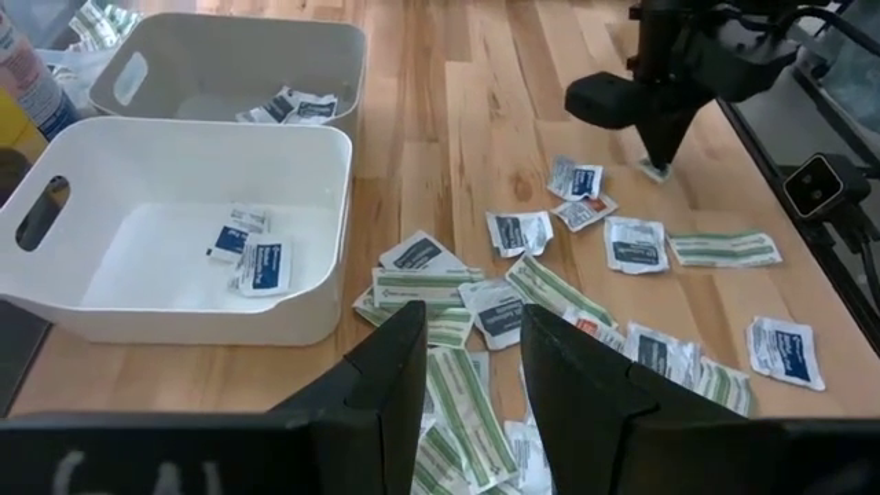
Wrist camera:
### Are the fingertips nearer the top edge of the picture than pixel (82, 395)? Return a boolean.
True.

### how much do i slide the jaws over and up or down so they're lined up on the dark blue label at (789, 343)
Right 248 millimeters / down 121 millimeters.

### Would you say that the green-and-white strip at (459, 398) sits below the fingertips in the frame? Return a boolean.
True.

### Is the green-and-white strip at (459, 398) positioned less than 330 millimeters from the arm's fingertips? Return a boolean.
True

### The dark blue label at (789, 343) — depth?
About 328 millimeters.

